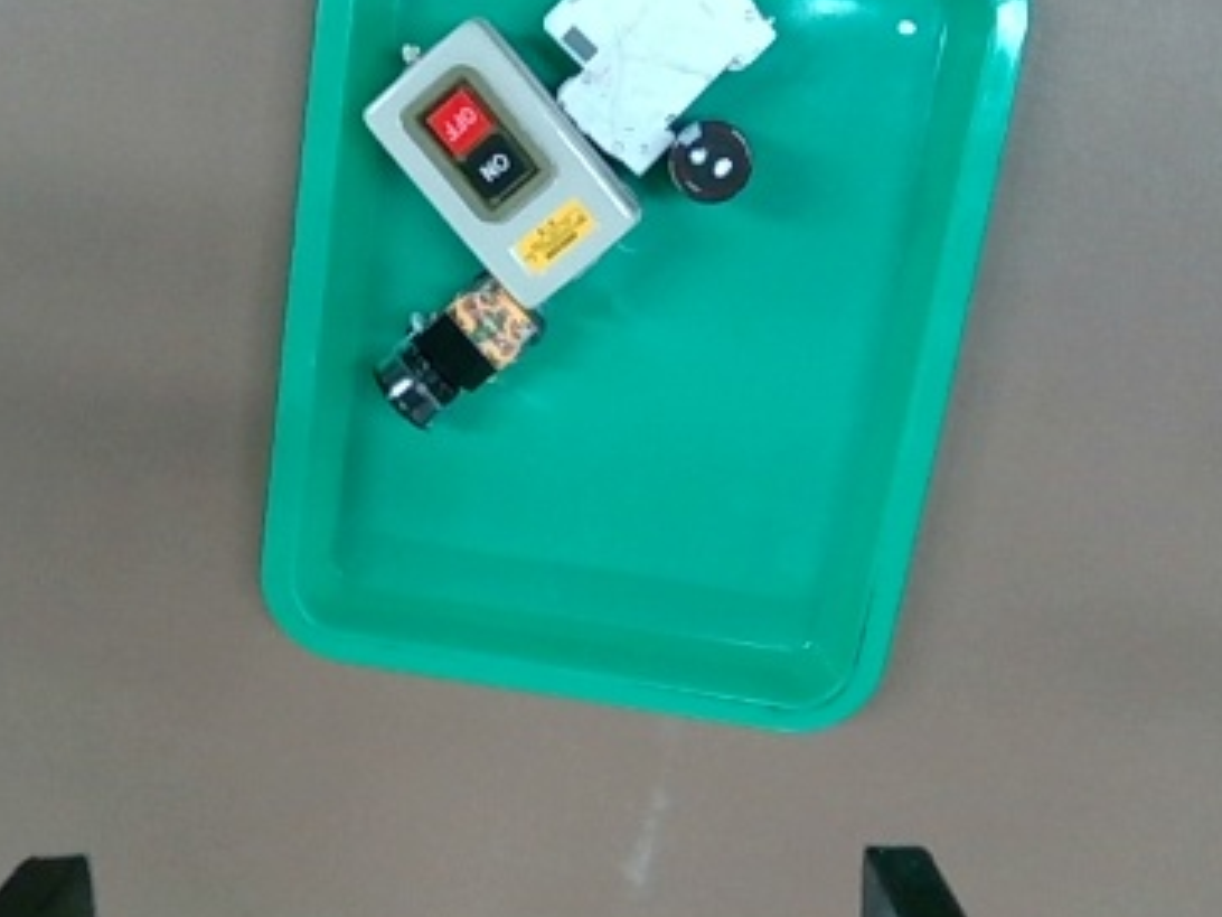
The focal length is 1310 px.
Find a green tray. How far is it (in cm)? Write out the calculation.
Position in the image: (666, 518)
Edge pixels: (296, 233), (959, 338)
Span in pixels = √((959 − 296)² + (338 − 233)²) = 671 px
True span ≈ 26.1 cm
Distance = focal length × true span ÷ span in pixels = 1310 × 26.1 ÷ 671 = 51.0 cm
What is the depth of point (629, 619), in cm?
57.0
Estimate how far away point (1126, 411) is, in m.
0.538
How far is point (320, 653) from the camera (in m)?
0.549
